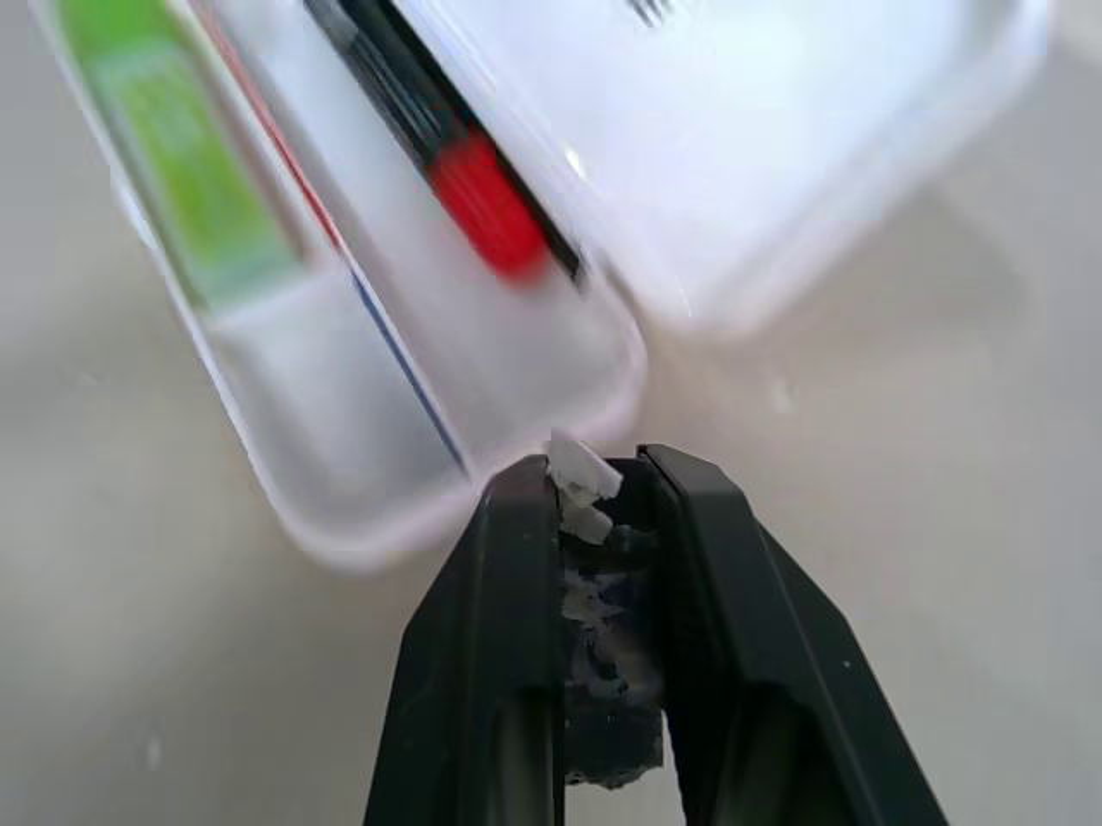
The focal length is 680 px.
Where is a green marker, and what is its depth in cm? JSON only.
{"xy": [228, 241], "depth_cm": 16.3}
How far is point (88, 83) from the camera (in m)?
0.17
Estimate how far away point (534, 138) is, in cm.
16.9
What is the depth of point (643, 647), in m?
0.07
